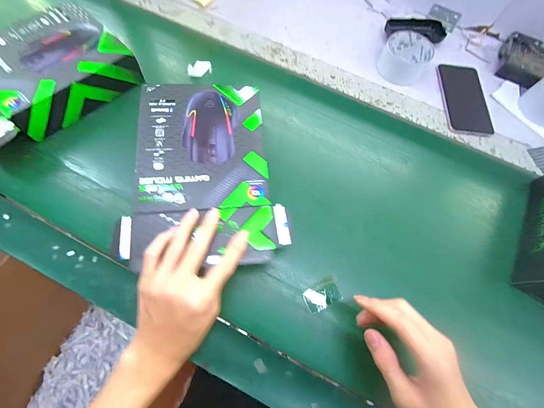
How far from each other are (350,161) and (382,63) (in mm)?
210

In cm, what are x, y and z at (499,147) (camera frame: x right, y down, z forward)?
(37.4, -9.3, 42.8)

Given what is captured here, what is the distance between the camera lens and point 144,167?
0.312 meters

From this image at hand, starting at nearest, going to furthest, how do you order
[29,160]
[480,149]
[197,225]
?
1. [197,225]
2. [29,160]
3. [480,149]

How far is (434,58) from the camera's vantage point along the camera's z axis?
21.80 inches

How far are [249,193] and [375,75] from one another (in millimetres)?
343

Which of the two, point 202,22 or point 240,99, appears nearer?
point 240,99

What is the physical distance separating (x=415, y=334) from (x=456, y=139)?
0.346 m

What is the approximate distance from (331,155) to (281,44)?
0.244 metres

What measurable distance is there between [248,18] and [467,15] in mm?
461

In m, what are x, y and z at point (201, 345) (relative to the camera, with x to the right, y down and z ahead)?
(-0.080, 0.161, 0.297)

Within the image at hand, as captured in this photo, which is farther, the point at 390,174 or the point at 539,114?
the point at 539,114

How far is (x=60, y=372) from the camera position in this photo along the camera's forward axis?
0.769m

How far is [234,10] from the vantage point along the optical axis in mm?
510

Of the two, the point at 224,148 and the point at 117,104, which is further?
the point at 117,104

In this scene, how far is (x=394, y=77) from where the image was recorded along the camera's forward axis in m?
0.462

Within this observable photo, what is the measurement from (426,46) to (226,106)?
14.78 inches

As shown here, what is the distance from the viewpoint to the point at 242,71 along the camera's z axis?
45.1cm

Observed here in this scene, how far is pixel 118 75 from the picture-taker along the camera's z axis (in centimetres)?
39.3

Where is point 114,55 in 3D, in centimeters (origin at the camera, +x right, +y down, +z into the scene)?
(-23.0, -21.7, 38.0)

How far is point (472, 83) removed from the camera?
485mm

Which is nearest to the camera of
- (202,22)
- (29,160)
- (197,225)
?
(197,225)

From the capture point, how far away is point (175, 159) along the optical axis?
32.0 cm
